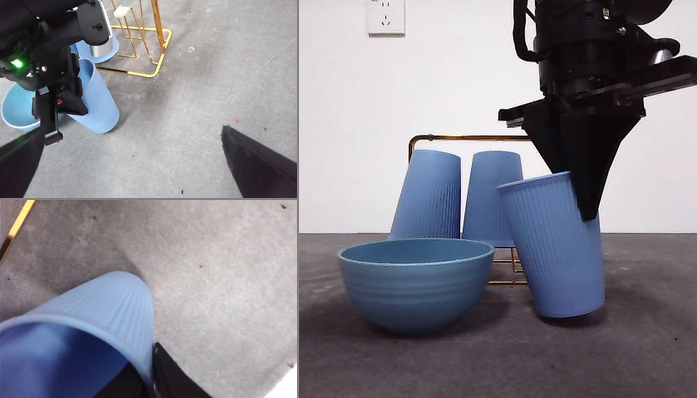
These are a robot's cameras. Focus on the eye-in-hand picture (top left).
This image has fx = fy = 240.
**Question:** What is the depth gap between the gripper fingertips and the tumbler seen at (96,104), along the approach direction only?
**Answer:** About 18.9 centimeters.

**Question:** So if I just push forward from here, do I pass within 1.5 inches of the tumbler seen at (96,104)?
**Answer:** No.

